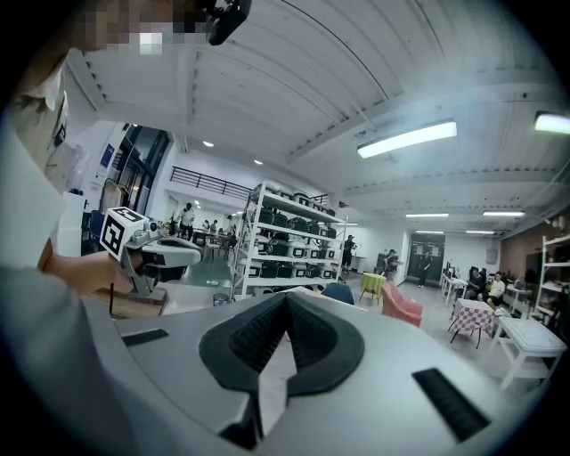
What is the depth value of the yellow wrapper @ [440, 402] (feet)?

not in this picture

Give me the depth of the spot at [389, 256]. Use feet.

13.9 feet

